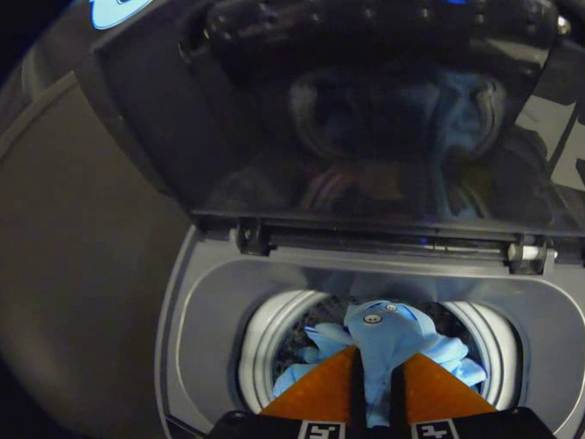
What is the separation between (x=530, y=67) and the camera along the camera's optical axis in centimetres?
7.8

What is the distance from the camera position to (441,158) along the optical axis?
0.147 metres

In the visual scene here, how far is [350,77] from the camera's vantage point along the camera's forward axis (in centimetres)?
12.9

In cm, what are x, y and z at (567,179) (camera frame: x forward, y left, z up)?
(11.3, -17.3, 3.3)

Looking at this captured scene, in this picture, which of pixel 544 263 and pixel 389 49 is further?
pixel 544 263

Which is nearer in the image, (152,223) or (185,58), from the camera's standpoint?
(185,58)

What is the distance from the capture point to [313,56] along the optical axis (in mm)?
125

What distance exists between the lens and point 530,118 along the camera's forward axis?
0.099 meters

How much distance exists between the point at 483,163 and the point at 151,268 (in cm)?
32.3

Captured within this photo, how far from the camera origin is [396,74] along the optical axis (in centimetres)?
11.7

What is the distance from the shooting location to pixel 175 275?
280 mm

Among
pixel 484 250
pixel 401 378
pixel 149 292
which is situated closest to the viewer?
pixel 401 378

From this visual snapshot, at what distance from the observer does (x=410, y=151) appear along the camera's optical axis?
153 millimetres

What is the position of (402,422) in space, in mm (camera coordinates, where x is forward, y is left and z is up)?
(66, -30, -82)

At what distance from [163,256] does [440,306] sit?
30.2 cm

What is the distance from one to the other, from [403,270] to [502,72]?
181 mm

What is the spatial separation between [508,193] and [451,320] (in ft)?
0.543

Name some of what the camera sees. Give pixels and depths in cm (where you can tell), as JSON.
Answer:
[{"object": "washing machine", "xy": [70, 281]}, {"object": "lid", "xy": [381, 91], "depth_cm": 12.9}, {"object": "light blue garment", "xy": [385, 334]}, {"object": "drum", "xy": [264, 342]}]
